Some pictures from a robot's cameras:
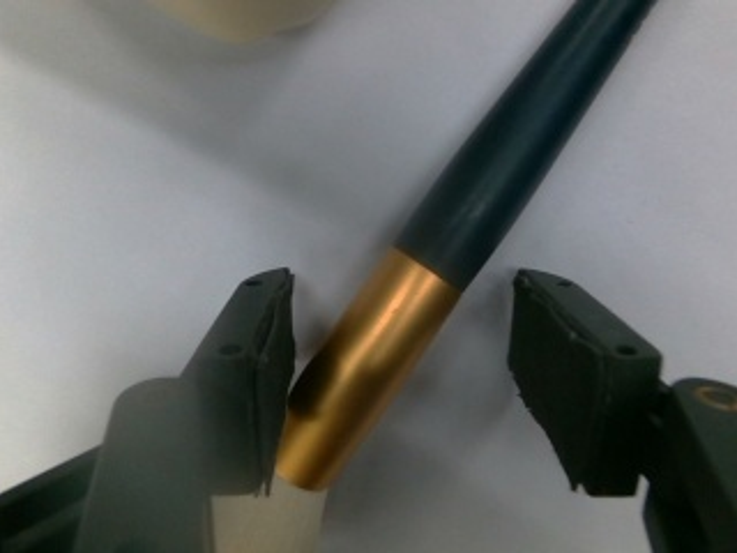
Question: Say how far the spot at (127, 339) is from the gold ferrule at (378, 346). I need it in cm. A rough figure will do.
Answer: 6

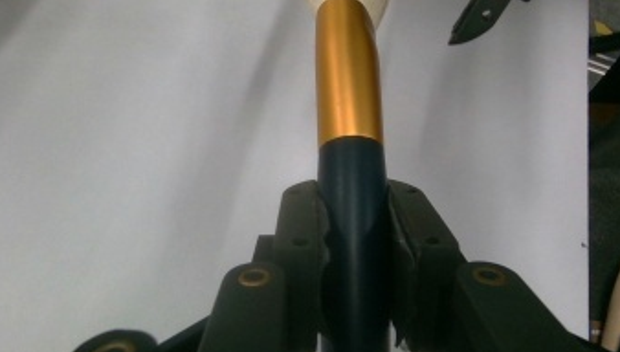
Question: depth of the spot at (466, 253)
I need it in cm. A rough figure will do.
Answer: 16

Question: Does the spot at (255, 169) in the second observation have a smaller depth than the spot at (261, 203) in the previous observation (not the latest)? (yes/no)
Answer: No.

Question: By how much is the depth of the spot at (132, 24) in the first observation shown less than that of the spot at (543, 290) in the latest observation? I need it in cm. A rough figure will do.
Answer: 6

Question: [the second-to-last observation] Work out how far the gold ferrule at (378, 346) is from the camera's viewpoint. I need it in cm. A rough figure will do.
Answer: 9

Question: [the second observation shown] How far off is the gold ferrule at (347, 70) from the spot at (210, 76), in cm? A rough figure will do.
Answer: 10

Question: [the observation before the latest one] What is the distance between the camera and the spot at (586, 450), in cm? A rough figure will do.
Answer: 7

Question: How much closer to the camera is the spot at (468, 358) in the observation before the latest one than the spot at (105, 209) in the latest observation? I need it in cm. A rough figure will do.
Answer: 4

